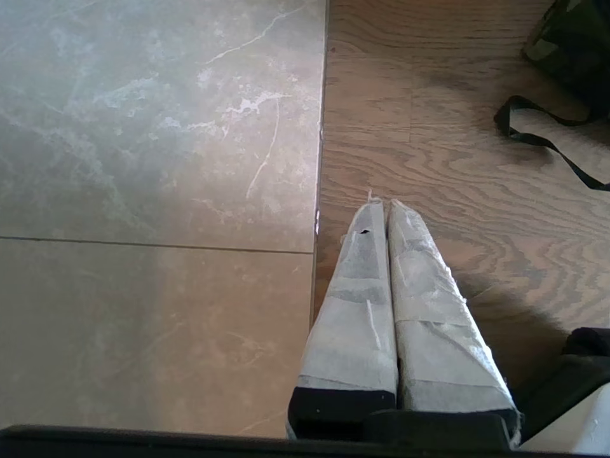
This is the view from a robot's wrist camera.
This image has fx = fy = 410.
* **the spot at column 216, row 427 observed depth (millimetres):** 595
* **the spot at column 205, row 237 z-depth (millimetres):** 616
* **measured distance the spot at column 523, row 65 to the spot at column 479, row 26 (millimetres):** 88
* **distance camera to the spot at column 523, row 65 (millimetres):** 587
